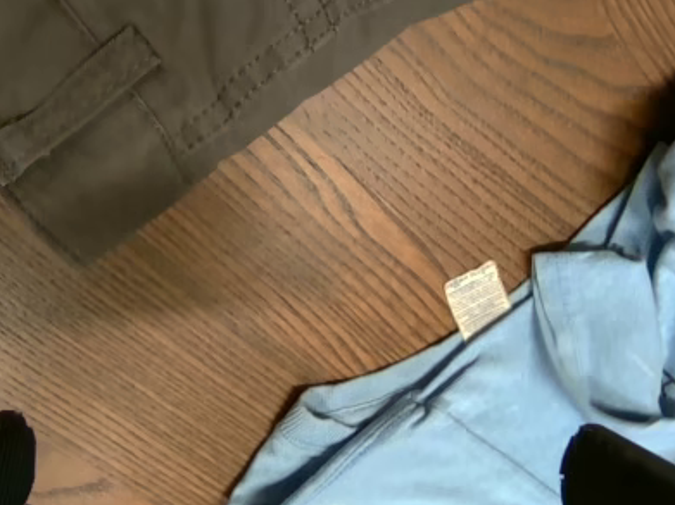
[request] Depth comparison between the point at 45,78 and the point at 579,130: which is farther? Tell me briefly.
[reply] the point at 579,130
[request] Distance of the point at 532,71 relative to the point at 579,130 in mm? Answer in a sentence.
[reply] I get 36 millimetres.
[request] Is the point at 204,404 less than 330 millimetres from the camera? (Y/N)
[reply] Y
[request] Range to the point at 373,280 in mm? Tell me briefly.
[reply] Roughly 240 millimetres from the viewpoint.
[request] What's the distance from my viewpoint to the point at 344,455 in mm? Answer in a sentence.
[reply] Its depth is about 251 millimetres.
